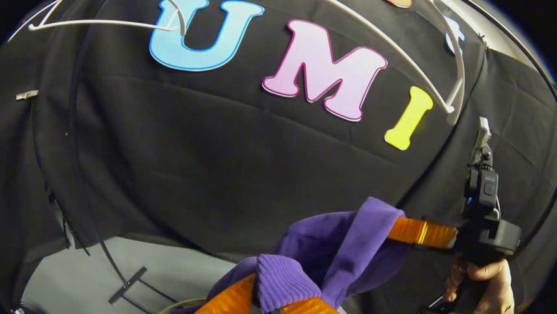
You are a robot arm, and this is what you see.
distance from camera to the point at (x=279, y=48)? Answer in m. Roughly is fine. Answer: ~0.54 m
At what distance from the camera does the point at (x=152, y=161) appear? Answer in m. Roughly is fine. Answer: ~0.65 m
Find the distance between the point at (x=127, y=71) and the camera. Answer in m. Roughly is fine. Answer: ~0.48 m
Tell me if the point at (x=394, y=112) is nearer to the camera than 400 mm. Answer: no
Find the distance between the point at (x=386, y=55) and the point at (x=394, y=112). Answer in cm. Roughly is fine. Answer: ~24 cm
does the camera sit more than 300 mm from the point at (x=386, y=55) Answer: yes
